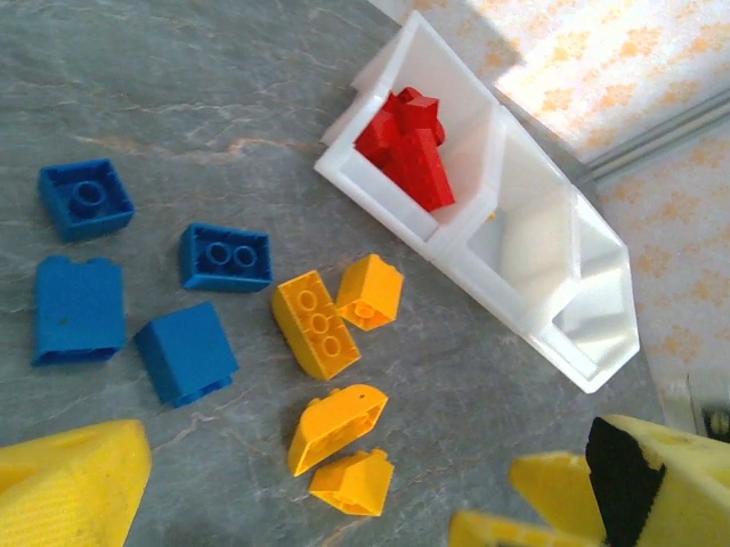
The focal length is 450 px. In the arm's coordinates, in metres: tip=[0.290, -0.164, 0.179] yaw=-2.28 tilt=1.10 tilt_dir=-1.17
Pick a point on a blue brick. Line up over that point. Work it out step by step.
Blue brick: at (87, 202)
Where the gripper would land: (134, 474)
Gap right in the image: about -0.054 m
Gap up in the image: about 0.124 m
Image right, in the arm's axes = (cos(yaw), sin(yaw)) = (cos(-2.28), sin(-2.28)) = (-0.651, -0.759)
Image up, in the arm's axes = (-sin(yaw), cos(yaw)) = (0.759, -0.651)
Move = gap right * image right + gap up * image up = -0.054 * (-0.651, -0.759) + 0.124 * (0.759, -0.651) = (0.129, -0.040) m
Goal = tip + move = (0.290, -0.164) + (0.129, -0.040) = (0.419, -0.204) m
Distance to move = sqrt(0.129^2 + (-0.040)^2) = 0.135 m
Lined up before moving (within 0.02 m)? 0.135 >= 0.02, so no
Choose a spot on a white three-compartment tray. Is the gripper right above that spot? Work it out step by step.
White three-compartment tray: at (543, 262)
Where the gripper would land: (134, 474)
Gap right in the image: about 0.311 m
Gap up in the image: about 0.194 m
Image right, in the arm's axes = (cos(yaw), sin(yaw)) = (cos(-2.28), sin(-2.28)) = (-0.651, -0.759)
Image up, in the arm's axes = (-sin(yaw), cos(yaw)) = (0.759, -0.651)
Move = gap right * image right + gap up * image up = 0.311 * (-0.651, -0.759) + 0.194 * (0.759, -0.651) = (-0.055, -0.362) m
Goal = tip + move = (0.290, -0.164) + (-0.055, -0.362) = (0.235, -0.526) m
Distance to move = sqrt((-0.055)^2 + (-0.362)^2) = 0.366 m
Lined up (within 0.02 m)? 0.366 >= 0.02, so no
